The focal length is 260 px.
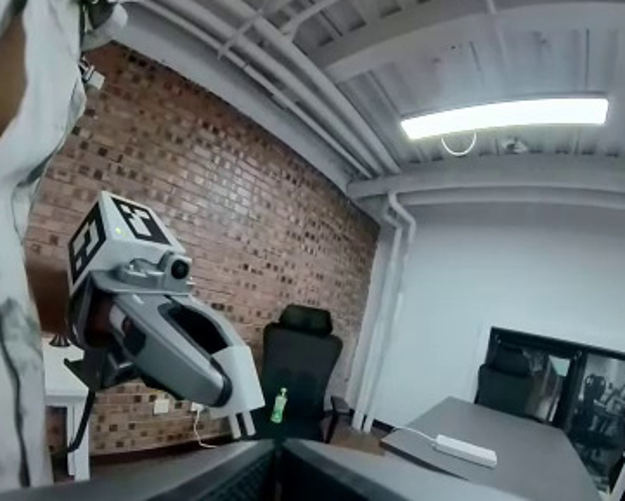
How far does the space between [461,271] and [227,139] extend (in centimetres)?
219.2

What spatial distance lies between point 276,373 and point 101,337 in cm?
139.2

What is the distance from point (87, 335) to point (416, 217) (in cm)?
293.1

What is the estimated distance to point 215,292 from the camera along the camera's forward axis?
4.770 ft

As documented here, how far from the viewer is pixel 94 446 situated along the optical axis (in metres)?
0.804

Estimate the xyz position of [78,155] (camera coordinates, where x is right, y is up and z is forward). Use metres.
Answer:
(-1.019, 0.496, 0.927)

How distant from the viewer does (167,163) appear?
4.132ft

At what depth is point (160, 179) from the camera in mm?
1232

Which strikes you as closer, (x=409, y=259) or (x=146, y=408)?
(x=146, y=408)

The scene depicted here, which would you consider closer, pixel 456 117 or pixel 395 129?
pixel 456 117

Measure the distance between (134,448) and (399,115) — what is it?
2879 millimetres

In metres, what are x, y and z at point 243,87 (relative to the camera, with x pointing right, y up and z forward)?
(-0.418, 1.085, 1.625)

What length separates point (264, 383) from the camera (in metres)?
1.347

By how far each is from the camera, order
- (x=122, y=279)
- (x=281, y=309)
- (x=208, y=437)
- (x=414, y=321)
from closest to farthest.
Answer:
(x=122, y=279) < (x=208, y=437) < (x=281, y=309) < (x=414, y=321)

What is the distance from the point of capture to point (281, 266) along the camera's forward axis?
6.121ft

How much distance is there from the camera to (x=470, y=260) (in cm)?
230.6

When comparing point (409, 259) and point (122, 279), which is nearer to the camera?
point (122, 279)

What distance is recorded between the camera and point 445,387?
201.7cm

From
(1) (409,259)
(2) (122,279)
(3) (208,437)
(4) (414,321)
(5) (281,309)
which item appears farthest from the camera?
(1) (409,259)

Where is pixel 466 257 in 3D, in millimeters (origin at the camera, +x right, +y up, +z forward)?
(1433, -15, 2332)

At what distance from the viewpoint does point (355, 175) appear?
8.333 ft

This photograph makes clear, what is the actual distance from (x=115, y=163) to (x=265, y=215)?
0.956 m

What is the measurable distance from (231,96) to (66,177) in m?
1.070
